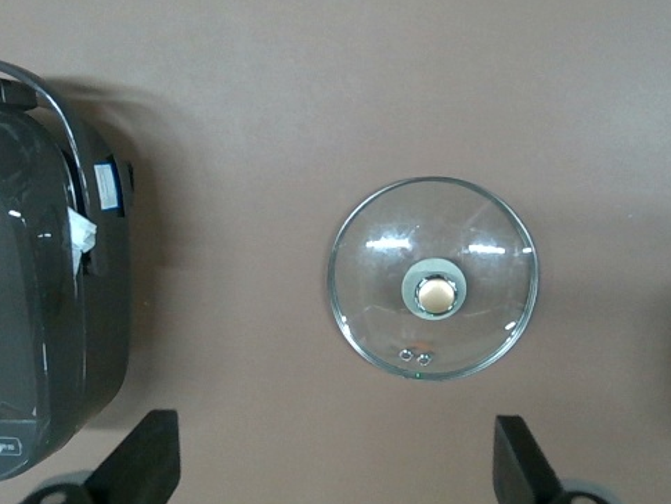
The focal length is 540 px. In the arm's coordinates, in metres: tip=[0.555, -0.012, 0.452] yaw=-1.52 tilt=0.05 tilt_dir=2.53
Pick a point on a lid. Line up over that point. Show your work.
Lid: pixel (432, 277)
Spot straight below the gripper: (375, 244)
Offset right in the image ≈ 0.062 m
Offset up in the image ≈ -0.029 m
Image right, in the arm's axes = (cos(yaw), sin(yaw)) = (cos(-1.52), sin(-1.52)) = (0.051, -0.999)
Image up, in the arm's axes = (-sin(yaw), cos(yaw)) = (0.999, 0.051)
Move = offset right · image right + offset up · image up = 0.062 · (0.051, -0.999) + (-0.029) · (0.999, 0.051) = (-0.026, -0.063) m
New position = tip + move = (0.555, -0.012) + (-0.026, -0.063) = (0.529, -0.075) m
Length of the move = √((-0.026)² + (-0.063)²) = 0.068 m
Already lined up (within 0.02 m)? 0.068 ≥ 0.02, so no
